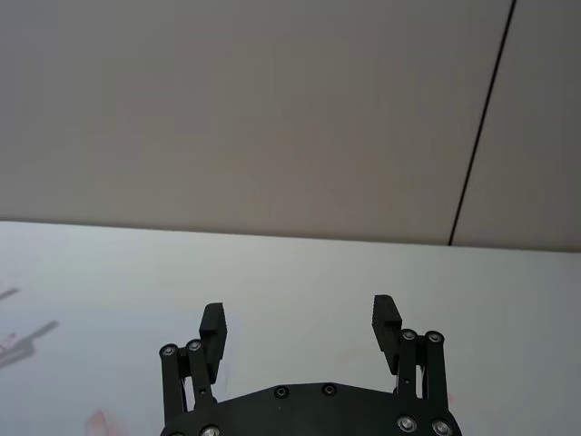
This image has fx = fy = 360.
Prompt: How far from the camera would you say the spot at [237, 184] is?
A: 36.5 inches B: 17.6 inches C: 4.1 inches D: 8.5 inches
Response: B

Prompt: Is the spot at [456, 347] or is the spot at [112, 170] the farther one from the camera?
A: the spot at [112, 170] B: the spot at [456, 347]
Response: A

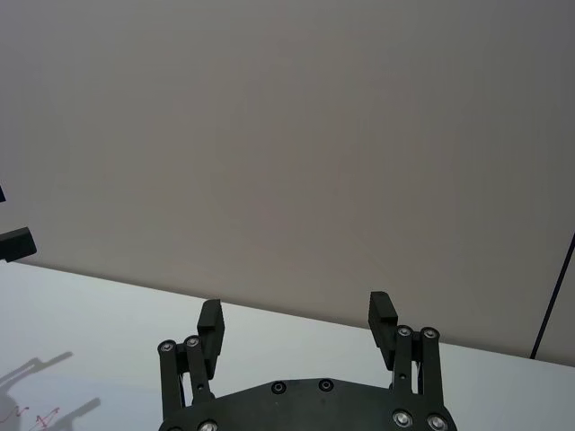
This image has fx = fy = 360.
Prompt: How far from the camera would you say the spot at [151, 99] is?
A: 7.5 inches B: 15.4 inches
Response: B

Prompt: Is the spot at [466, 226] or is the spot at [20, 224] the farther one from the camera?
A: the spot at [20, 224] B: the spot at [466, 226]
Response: A

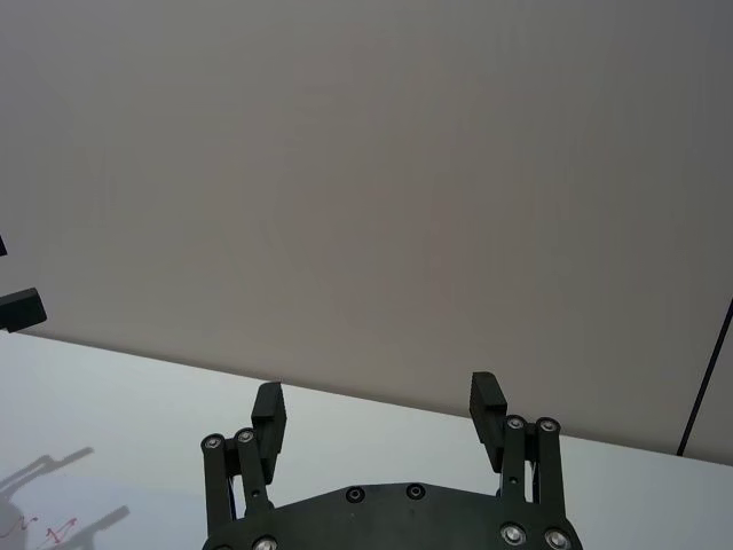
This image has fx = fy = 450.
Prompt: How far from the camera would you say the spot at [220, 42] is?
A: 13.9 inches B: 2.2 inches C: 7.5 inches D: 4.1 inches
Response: A

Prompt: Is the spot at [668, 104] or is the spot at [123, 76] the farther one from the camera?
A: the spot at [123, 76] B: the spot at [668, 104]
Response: A

